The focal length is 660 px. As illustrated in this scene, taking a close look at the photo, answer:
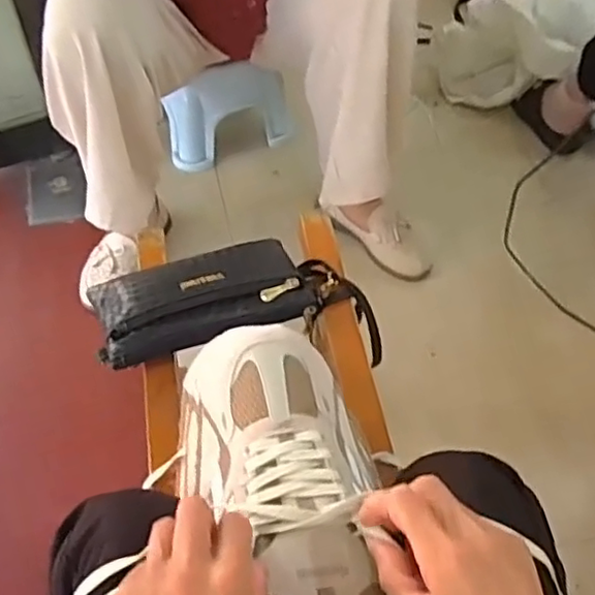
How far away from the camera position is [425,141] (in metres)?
1.350

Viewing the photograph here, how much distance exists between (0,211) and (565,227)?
1.064 meters

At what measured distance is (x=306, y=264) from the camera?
28.14 inches

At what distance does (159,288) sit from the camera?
0.634 meters

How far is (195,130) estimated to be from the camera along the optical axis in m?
1.267

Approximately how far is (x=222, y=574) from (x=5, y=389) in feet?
2.414

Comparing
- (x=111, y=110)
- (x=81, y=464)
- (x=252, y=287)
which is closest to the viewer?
(x=252, y=287)

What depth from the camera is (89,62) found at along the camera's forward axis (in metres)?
0.792

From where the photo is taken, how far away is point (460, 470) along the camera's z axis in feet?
1.559

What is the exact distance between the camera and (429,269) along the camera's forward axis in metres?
1.164

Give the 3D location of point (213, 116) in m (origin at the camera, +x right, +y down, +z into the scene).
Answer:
(-0.161, -0.340, 1.255)

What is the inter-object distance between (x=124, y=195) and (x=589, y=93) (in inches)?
32.69

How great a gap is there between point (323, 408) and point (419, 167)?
35.33 inches

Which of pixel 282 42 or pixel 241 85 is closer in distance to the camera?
pixel 282 42

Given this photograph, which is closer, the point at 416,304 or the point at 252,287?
the point at 252,287

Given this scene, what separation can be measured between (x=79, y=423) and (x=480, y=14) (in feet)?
3.497

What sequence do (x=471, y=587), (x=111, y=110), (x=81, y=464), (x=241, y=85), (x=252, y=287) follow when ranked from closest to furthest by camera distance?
(x=471, y=587) → (x=252, y=287) → (x=111, y=110) → (x=81, y=464) → (x=241, y=85)

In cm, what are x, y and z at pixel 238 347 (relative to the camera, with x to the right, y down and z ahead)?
(-4.5, 3.8, 49.6)

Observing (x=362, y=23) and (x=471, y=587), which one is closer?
(x=471, y=587)

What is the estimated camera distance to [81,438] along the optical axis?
964 mm

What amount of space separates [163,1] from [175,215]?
423 mm

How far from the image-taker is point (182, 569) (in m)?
0.324

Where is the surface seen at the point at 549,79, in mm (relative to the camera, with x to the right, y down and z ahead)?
(480, -420, 1379)
